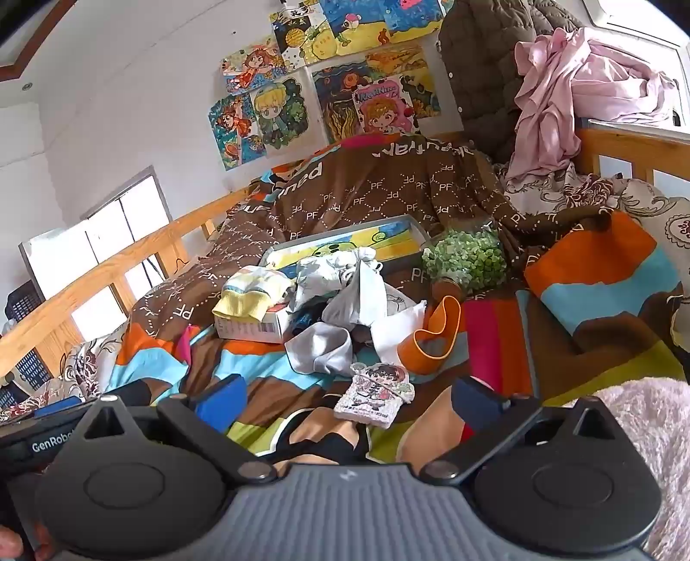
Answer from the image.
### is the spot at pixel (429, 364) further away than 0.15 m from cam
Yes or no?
yes

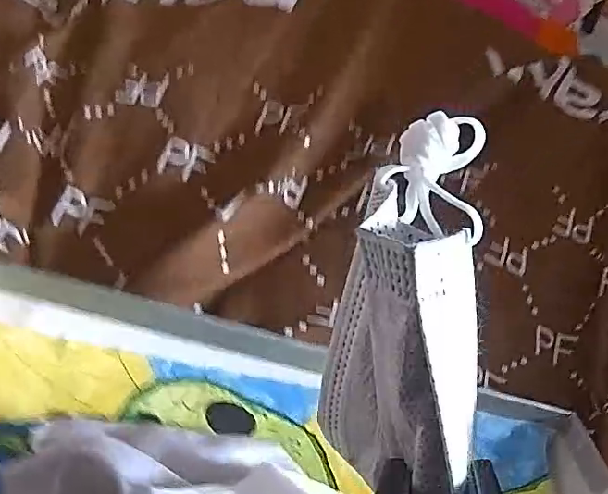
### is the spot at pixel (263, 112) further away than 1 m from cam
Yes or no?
no

